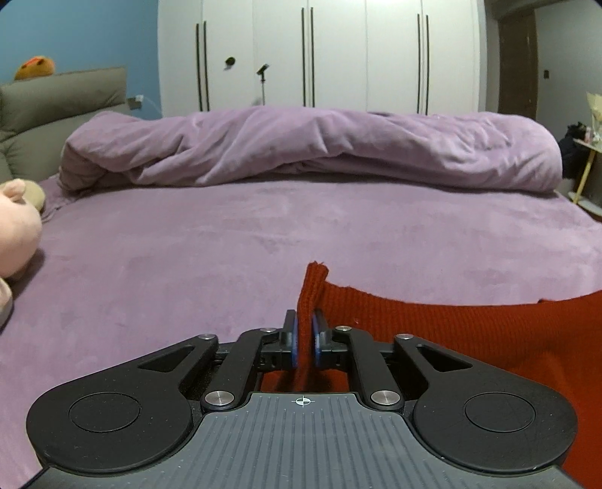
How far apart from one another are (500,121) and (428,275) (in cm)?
72.0

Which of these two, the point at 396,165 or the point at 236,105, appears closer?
the point at 396,165

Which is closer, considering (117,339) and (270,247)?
(117,339)

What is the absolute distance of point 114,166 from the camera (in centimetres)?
64.3

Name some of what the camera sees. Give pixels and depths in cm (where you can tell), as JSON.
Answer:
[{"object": "red knit garment", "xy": [470, 331]}, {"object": "bed", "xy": [225, 256], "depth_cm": 37.3}]

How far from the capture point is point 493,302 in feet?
0.862

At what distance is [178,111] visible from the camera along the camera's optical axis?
73.53 inches

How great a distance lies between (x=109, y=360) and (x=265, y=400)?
24.5 centimetres

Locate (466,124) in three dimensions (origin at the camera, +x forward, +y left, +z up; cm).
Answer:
(65.3, -47.3, 35.6)

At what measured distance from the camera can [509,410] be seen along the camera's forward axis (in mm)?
46

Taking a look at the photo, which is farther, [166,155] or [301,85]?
[301,85]

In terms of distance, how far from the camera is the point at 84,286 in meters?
0.311

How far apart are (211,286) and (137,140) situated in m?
0.588

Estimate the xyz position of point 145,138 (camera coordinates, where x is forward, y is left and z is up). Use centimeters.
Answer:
(64.8, 43.2, 30.4)

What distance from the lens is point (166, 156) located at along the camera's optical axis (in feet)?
2.178

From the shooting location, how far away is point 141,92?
1572 mm

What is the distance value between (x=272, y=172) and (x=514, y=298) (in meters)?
0.576

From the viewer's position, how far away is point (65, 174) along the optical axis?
0.632 metres
